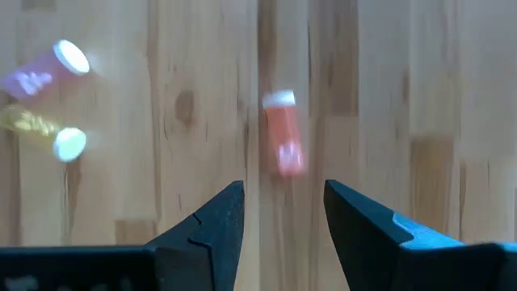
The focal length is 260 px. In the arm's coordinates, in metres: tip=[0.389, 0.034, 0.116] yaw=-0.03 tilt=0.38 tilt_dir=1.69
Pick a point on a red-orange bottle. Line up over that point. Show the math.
Red-orange bottle: at (279, 102)
Going straight down, the gripper lands at: (284, 168)
Gap right in the picture ≈ -0.005 m
Gap up in the picture ≈ 0.058 m
Picture right, in the arm's axes = (cos(yaw), sin(yaw)) = (cos(-0.03), sin(-0.03)) = (1.000, -0.030)
Picture up, in the arm's axes = (-sin(yaw), cos(yaw)) = (0.030, 1.000)
Move = gap right * picture right + gap up * picture up = -0.005 * (1.000, -0.030) + 0.058 * (0.030, 1.000) = (-0.003, 0.058) m
Goal = tip + move = (0.389, 0.034) + (-0.003, 0.058) = (0.386, 0.092) m
Length of the move = sqrt((-0.003)^2 + 0.058^2) = 0.058 m
Lined up before the move (within 0.02 m)? 0.058 >= 0.02, so no
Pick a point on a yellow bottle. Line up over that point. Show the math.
Yellow bottle: at (60, 138)
Going straight down, the gripper lands at: (284, 168)
Gap right in the picture ≈ -0.189 m
Gap up in the picture ≈ 0.024 m
Picture right, in the arm's axes = (cos(yaw), sin(yaw)) = (cos(-0.03), sin(-0.03)) = (1.000, -0.030)
Picture up, in the arm's axes = (-sin(yaw), cos(yaw)) = (0.030, 1.000)
Move = gap right * picture right + gap up * picture up = -0.189 * (1.000, -0.030) + 0.024 * (0.030, 1.000) = (-0.188, 0.030) m
Goal = tip + move = (0.389, 0.034) + (-0.188, 0.030) = (0.201, 0.064) m
Length of the move = sqrt((-0.188)^2 + 0.030^2) = 0.190 m
Lined up before the move (within 0.02 m)? 0.190 >= 0.02, so no
